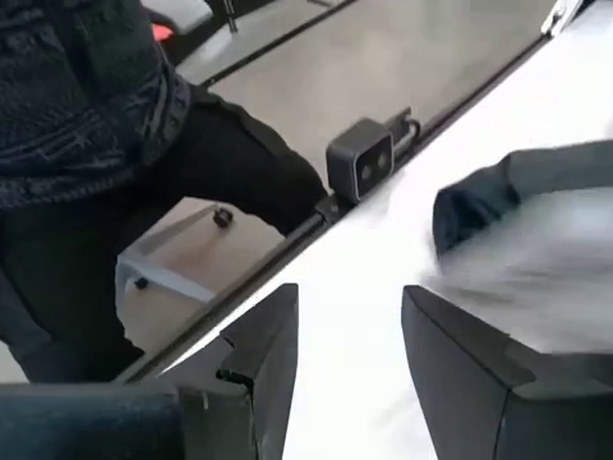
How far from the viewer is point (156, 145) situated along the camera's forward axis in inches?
25.81

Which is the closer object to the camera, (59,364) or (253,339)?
(253,339)

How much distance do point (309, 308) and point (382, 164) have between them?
0.121 m

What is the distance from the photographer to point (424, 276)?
278mm

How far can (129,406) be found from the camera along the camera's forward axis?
3.4cm

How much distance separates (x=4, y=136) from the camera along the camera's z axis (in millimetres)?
494

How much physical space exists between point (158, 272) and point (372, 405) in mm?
1058

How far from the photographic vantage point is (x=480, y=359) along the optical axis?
66 mm

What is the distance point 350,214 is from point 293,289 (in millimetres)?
221

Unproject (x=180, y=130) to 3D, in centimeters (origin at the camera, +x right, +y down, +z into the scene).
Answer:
(-21.2, -16.6, 69.6)

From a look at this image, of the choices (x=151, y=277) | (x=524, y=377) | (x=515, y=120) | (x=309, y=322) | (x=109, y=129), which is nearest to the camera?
(x=524, y=377)

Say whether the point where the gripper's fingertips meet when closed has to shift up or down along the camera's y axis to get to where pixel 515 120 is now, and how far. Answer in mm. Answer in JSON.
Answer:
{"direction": "up", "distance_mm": 117}

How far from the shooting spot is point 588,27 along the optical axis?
1.501ft

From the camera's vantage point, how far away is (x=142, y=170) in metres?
0.655

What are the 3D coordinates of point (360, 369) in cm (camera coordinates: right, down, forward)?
(3.2, 8.3, 24.4)

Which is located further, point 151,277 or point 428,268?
point 151,277

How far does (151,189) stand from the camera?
0.725 m

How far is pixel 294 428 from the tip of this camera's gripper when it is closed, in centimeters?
14.9

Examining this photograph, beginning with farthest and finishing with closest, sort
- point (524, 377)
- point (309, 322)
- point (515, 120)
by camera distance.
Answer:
point (515, 120) → point (309, 322) → point (524, 377)

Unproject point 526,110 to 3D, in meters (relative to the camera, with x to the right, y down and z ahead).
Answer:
(0.201, -0.109, 0.376)

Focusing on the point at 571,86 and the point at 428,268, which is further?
the point at 571,86

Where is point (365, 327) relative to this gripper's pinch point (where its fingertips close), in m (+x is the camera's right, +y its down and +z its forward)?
(0.026, 0.042, 0.151)

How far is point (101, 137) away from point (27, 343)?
12.31 inches

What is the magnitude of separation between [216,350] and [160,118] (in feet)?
2.127

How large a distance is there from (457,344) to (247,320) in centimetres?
3.9

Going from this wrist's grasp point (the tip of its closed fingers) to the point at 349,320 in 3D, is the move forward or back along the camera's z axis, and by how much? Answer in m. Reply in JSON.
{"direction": "forward", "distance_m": 0.155}

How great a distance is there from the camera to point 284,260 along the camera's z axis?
29.7cm
